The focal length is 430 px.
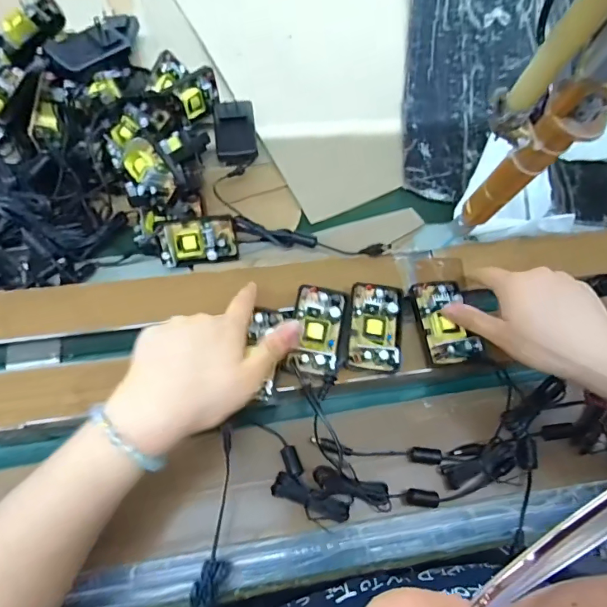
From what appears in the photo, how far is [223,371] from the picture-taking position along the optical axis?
0.29 metres

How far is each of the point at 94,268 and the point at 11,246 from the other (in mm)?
75

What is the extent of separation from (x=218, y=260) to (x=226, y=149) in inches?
5.58

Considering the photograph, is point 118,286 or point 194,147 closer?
point 118,286

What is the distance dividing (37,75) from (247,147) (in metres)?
0.22

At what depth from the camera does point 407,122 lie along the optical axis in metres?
0.57

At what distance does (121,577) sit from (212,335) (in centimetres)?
21.9

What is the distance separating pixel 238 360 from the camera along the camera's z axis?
0.982ft

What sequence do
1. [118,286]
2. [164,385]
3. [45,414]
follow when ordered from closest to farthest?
[164,385] < [45,414] < [118,286]

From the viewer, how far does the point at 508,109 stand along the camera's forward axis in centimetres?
26.7

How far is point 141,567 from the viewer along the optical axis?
345 millimetres

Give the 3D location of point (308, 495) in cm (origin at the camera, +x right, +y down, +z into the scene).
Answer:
(0.4, 16.9, 37.0)

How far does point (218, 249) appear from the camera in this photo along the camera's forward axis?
45.7 centimetres

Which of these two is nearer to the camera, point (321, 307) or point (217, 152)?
point (321, 307)

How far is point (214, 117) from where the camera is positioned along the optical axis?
21.28 inches

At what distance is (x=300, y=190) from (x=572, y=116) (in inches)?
12.57

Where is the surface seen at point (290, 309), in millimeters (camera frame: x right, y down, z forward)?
(-12, 7, 390)

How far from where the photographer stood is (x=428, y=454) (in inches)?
15.15

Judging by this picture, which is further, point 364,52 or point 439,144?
point 364,52

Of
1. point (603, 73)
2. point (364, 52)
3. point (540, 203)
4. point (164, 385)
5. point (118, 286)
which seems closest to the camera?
point (603, 73)

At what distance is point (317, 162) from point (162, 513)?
17.46 inches

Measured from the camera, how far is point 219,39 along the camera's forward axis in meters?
0.61

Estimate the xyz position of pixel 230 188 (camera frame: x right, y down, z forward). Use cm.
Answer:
(-8.2, -12.8, 50.3)
